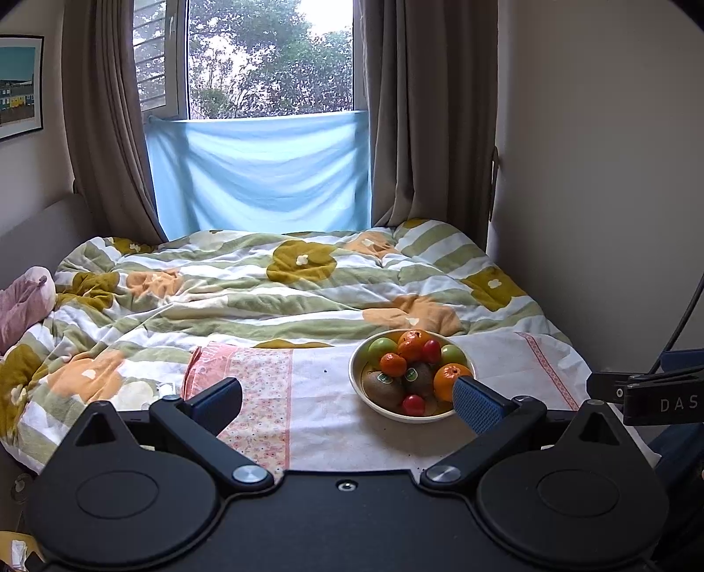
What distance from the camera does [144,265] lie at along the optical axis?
117.7cm

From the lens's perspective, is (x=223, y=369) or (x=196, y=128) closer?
(x=223, y=369)

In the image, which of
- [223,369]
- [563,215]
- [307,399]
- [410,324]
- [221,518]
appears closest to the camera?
[221,518]

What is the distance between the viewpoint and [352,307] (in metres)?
1.021

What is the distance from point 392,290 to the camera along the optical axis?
1047 millimetres

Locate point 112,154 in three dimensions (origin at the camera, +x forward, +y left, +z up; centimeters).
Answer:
(114.9, 112.2, 72.5)

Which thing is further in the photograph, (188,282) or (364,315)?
(188,282)

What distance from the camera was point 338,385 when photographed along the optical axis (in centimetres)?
50.6

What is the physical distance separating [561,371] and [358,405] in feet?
1.248

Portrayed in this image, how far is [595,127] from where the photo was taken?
73.5 centimetres

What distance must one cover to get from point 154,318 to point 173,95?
118.1 centimetres

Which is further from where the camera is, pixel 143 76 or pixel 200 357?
pixel 143 76

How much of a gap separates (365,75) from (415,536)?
158.1 cm

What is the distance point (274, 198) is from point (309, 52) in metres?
0.805

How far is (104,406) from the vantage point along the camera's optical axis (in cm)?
7.9

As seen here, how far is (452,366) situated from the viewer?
443 millimetres

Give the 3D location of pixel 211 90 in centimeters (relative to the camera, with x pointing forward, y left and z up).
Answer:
(130.1, 68.7, 109.4)

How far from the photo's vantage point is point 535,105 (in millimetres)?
1009

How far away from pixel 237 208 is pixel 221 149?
33.3 centimetres

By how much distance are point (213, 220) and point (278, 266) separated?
712 mm

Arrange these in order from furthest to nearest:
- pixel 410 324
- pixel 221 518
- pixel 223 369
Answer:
1. pixel 410 324
2. pixel 223 369
3. pixel 221 518

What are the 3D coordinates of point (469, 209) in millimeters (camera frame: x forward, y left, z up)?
(1547, -628, 492)

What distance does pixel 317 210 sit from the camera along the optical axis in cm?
167.0
